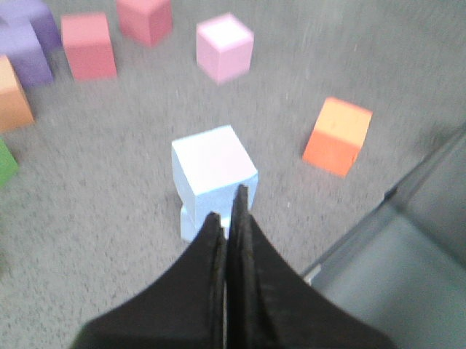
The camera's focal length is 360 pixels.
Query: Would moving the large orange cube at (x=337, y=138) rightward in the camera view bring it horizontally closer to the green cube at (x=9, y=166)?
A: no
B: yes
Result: A
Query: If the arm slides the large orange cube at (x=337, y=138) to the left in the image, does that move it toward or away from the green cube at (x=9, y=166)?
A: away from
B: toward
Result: B
